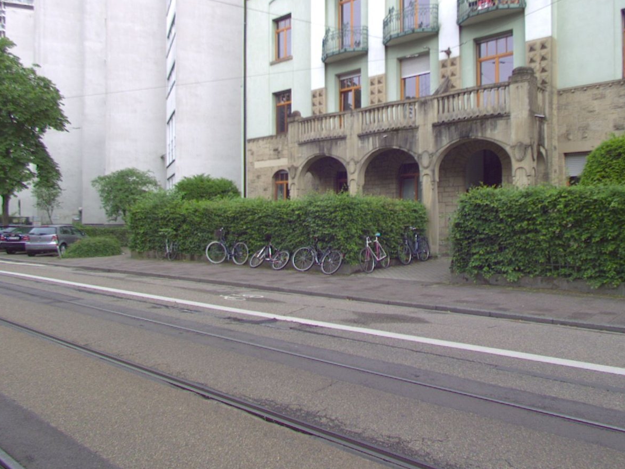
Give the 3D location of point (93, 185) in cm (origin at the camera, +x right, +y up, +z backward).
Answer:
(-1361, 301, -3340)

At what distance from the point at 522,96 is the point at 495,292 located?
666 centimetres

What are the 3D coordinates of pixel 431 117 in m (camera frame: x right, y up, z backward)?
(3.80, 3.63, -16.55)

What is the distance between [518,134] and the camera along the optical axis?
577 inches

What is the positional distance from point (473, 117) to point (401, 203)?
3.29 meters

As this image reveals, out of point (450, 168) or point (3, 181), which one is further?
point (3, 181)

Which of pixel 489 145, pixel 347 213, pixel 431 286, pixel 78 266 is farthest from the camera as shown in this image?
pixel 78 266

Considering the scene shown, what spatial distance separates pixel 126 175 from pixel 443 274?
24748 millimetres

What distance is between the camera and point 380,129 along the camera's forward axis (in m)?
17.9

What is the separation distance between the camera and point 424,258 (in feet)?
54.4

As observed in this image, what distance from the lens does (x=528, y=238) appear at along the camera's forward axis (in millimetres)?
10631

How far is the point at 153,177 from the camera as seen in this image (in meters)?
37.2

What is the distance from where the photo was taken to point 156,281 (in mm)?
15245

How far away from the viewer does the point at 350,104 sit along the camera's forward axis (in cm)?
2403

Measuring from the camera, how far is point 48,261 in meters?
24.6

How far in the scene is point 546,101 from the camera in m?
15.4

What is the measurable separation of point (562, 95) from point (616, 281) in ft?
26.7

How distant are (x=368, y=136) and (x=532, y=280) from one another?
920cm

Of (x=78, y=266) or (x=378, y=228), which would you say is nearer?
(x=378, y=228)

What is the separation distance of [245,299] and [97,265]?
470 inches

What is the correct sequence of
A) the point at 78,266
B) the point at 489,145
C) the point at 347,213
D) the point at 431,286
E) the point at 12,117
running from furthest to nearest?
the point at 12,117, the point at 78,266, the point at 489,145, the point at 347,213, the point at 431,286

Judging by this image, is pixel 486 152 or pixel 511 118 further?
pixel 486 152

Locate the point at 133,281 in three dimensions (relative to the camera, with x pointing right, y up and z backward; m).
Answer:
(-5.15, -1.30, -15.50)
